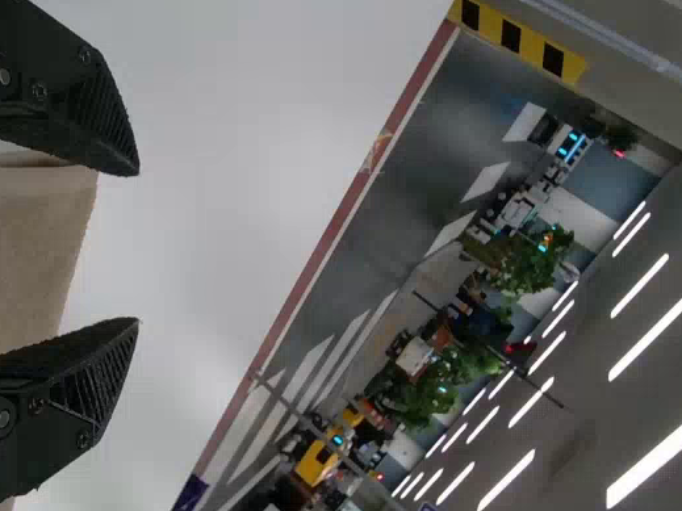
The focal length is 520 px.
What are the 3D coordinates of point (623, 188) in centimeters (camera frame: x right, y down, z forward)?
(736.5, -175.9, 1364.6)

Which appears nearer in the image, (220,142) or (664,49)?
(220,142)

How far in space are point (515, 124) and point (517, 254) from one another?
3.62 metres

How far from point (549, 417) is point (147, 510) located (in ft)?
24.53

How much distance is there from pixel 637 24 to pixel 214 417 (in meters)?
1.90

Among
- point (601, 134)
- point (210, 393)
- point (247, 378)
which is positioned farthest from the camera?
point (601, 134)

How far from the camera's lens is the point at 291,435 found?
7614 millimetres

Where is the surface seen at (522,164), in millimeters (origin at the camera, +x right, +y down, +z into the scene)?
(3343, -1682, 9622)

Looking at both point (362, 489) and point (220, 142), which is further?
point (362, 489)

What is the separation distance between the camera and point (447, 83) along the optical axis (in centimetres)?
340.5

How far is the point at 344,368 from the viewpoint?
757.0 cm

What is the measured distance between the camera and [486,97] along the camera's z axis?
4.50m

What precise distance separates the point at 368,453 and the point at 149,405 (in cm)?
1135.6

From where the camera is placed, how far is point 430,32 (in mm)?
589

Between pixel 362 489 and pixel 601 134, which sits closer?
pixel 362 489

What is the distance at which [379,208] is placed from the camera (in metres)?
3.96

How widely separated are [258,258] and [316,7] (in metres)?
0.30

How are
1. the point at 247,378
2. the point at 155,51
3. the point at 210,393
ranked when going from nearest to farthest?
the point at 155,51 → the point at 210,393 → the point at 247,378

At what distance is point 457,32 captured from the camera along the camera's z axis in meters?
2.99

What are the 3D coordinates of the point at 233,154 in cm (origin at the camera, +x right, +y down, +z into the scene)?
(-9.2, -8.6, 43.5)

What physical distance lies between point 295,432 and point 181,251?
7595 millimetres

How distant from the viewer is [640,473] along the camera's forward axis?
397.1 centimetres

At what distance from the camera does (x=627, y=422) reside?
4986 mm
